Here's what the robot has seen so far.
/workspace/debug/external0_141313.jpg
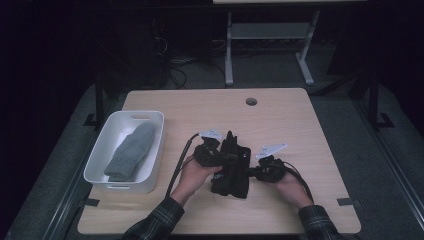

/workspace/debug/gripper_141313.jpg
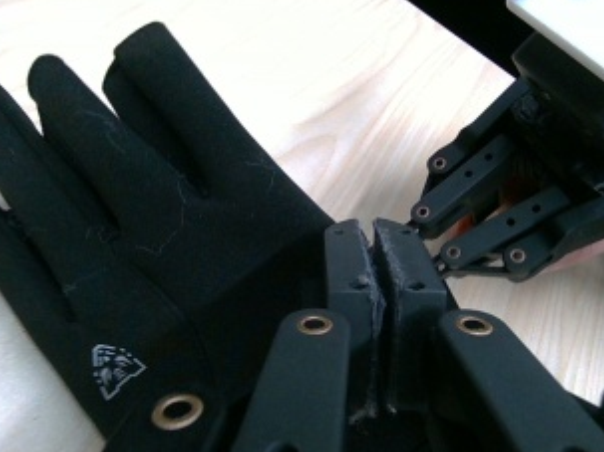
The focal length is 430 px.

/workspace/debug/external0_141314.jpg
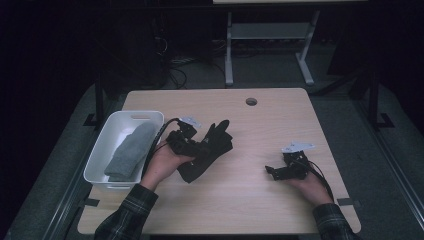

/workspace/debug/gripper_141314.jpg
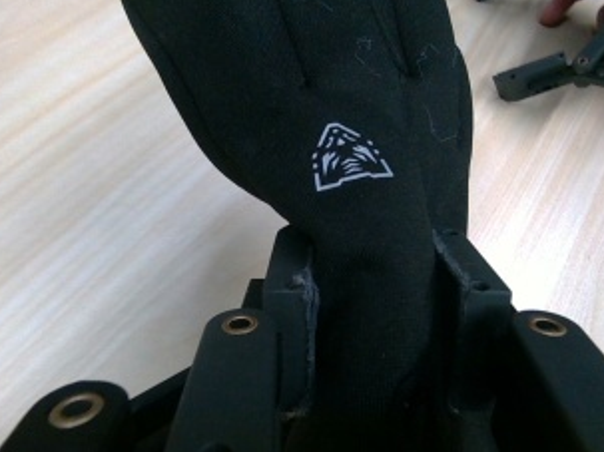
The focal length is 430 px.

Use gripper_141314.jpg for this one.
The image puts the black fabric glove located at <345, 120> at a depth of 4 inches.
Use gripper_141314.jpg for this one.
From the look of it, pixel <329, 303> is 3 inches from the camera.
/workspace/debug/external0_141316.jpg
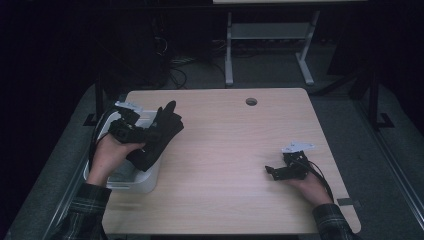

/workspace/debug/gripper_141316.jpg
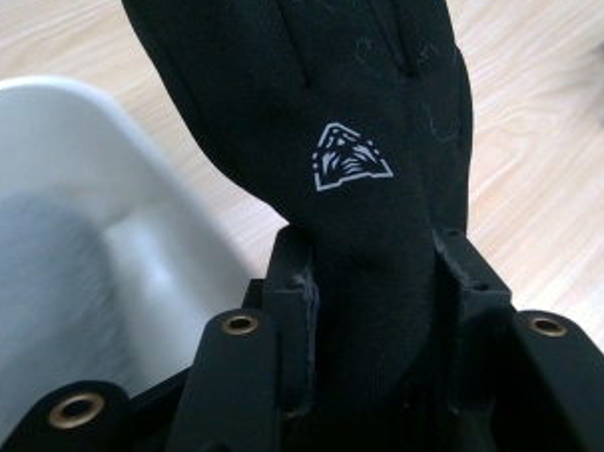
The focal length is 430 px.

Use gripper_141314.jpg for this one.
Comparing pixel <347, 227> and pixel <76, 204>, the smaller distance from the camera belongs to pixel <347, 227>.
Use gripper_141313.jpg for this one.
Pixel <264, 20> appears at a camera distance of 12 inches.
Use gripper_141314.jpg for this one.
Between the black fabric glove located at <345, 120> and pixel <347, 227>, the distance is 1 inch.
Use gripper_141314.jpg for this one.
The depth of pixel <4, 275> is 8 inches.
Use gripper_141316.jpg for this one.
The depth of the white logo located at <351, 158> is 3 inches.
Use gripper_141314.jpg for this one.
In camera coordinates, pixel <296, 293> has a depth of 3 inches.
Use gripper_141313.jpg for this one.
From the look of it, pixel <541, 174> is 6 inches from the camera.
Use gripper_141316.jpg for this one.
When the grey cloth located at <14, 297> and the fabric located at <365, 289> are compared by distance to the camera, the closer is the fabric.
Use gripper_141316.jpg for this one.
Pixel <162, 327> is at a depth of 10 inches.
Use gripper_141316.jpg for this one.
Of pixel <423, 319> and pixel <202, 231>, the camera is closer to pixel <423, 319>.
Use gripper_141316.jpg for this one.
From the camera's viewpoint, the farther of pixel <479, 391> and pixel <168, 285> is pixel <168, 285>.
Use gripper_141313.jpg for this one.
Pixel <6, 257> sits 6 inches from the camera.
